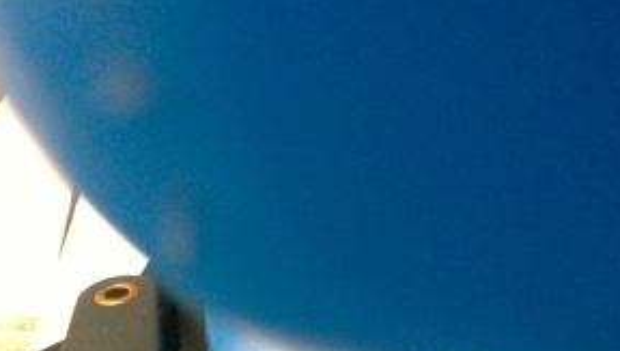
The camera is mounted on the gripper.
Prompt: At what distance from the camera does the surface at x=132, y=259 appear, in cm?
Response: 24.7

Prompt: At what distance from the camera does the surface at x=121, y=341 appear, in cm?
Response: 7.0

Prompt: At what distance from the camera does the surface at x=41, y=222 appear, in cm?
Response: 106.3

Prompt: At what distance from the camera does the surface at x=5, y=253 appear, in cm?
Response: 99.6

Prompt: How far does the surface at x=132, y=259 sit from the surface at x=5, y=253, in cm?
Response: 94.5

